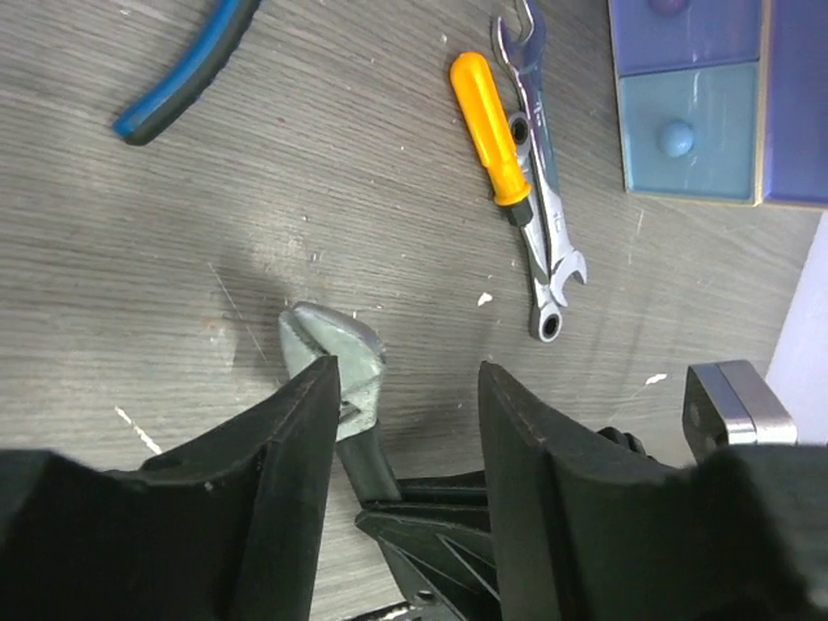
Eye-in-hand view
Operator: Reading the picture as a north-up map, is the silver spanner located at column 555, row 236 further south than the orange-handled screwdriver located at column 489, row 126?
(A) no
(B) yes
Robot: (B) yes
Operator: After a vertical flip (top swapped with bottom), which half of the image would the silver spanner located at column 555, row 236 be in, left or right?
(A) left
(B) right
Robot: (B) right
